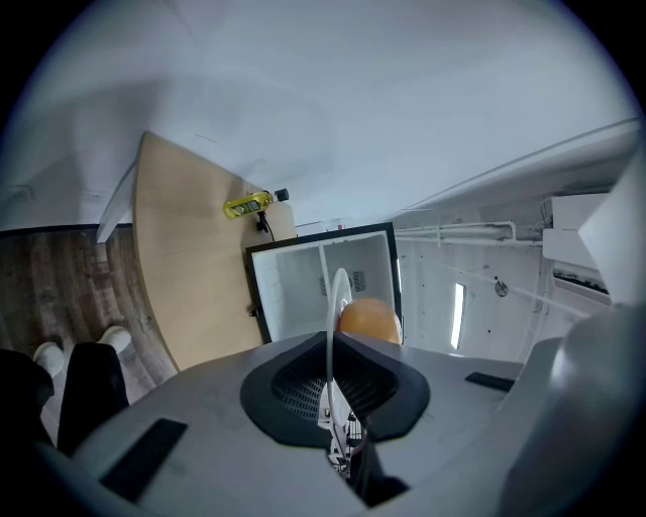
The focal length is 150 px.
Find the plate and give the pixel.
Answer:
(334,302)

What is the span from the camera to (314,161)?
486mm

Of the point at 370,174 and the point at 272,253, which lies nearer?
the point at 272,253

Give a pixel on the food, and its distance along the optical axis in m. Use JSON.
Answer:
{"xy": [368, 319], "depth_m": 0.112}

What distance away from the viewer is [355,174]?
652 mm

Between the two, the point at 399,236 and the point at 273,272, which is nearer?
the point at 273,272

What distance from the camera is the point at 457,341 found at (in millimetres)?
1762

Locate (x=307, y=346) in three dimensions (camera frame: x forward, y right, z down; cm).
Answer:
(8.6, -1.1, 5.5)

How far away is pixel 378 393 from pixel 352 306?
0.067m

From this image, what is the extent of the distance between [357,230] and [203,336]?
0.448 meters

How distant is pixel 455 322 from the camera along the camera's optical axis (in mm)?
1836

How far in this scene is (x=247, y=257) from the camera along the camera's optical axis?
43.6 centimetres

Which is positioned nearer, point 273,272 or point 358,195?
point 273,272

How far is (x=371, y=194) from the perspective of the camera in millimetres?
1040

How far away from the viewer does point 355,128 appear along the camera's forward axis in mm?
334

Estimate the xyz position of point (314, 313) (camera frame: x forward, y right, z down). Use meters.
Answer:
(0.610, -0.043, 0.231)

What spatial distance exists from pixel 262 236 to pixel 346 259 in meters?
0.352

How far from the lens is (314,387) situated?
8.6 centimetres

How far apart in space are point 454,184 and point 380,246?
106.4 cm
